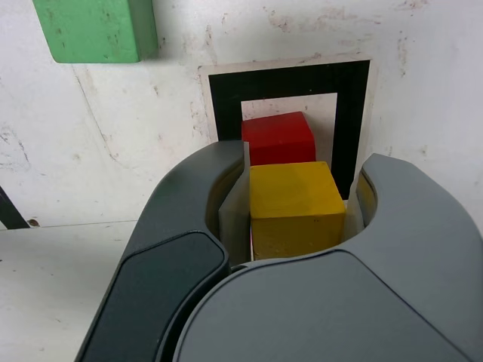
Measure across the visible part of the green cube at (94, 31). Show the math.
True span ≈ 5.3 cm
Opposite edges: (43, 31), (156, 31)
Span in pixels = 156 - 43 = 113 px
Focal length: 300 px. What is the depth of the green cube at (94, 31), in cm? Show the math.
Depth = focal length · true span / span in pixels = 300 · 5.3 / 113 = 14.1 cm
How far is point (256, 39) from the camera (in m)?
0.167
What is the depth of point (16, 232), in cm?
25.2
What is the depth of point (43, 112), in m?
0.190
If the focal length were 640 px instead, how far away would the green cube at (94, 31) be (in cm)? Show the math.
Depth = focal length · true span / span in pixels = 640 · 5.3 / 113 = 30.0 cm
